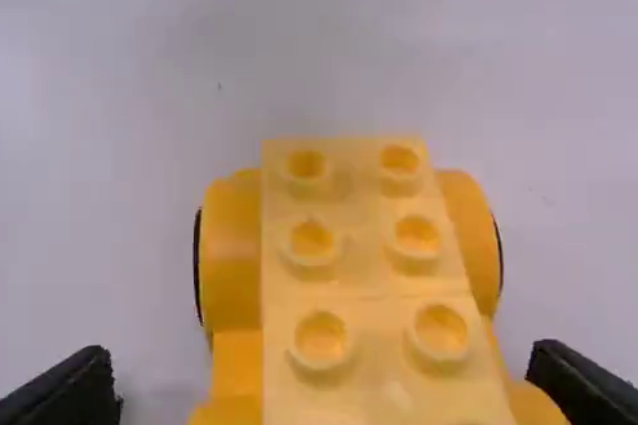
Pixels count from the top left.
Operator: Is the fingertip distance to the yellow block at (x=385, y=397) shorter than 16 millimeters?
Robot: No
